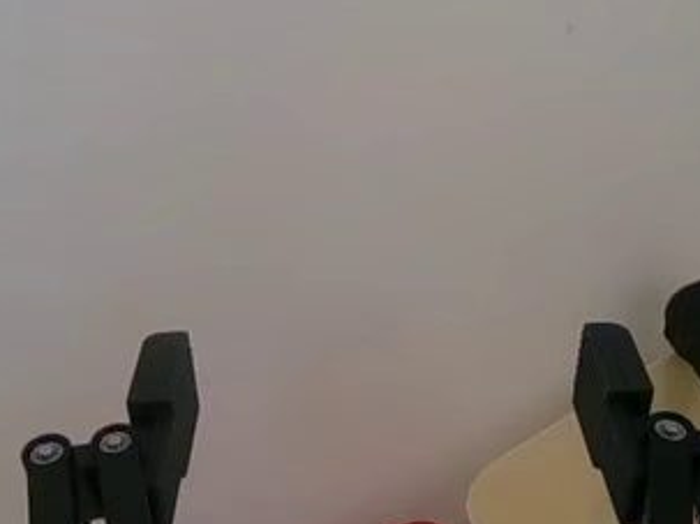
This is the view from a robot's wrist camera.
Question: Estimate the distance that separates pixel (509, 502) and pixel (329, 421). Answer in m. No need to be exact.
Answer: 0.11

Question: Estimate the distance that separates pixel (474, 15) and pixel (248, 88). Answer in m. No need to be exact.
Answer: 0.13

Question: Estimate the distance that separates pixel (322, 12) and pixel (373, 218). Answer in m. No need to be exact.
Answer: 0.10

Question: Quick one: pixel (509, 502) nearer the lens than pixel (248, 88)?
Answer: No.

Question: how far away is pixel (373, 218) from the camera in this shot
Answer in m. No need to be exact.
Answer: 0.45

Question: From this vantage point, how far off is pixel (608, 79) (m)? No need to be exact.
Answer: 0.51

